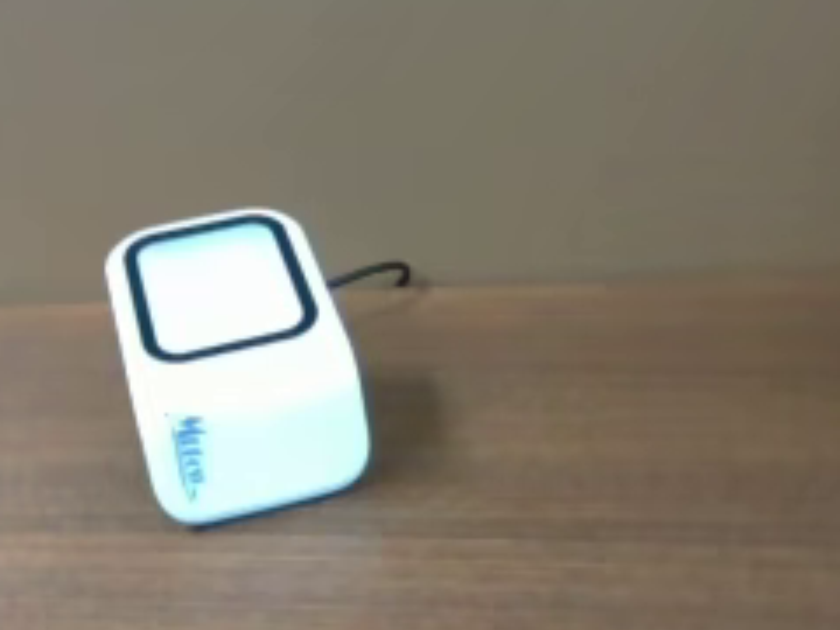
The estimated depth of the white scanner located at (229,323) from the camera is 46 cm.
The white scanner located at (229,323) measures 9 cm across.
